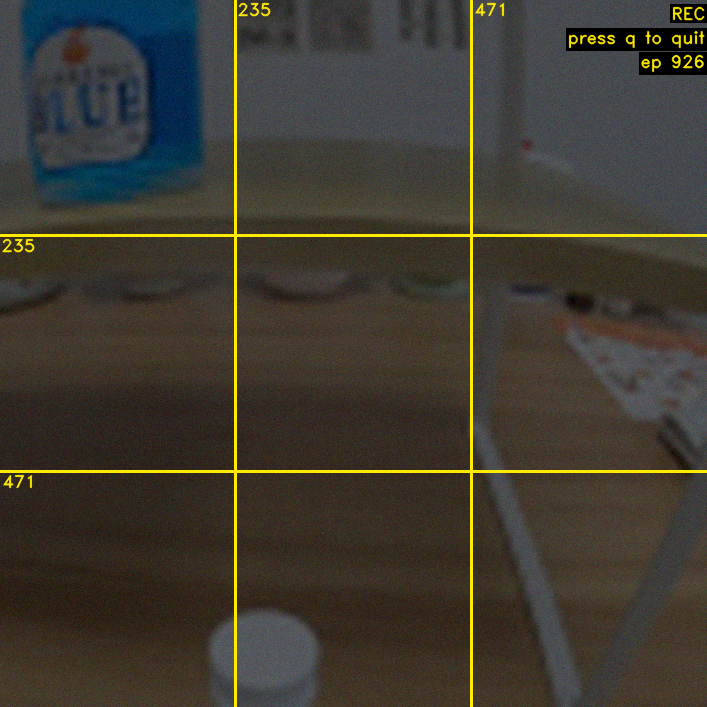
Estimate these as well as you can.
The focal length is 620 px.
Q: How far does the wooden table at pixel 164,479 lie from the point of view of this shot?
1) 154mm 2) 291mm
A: 2)
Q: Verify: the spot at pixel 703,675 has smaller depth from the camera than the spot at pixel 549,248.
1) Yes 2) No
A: 2)
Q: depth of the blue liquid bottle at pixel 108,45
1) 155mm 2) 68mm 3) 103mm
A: 3)
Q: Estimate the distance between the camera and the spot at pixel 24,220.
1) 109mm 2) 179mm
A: 1)
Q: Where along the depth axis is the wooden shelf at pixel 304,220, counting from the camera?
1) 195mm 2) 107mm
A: 2)
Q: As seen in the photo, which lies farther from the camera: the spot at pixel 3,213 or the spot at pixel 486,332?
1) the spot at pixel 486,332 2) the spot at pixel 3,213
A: 1)
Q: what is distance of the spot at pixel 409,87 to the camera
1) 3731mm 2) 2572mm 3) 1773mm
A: 3)
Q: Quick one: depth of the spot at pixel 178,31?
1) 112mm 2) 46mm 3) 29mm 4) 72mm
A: 1)
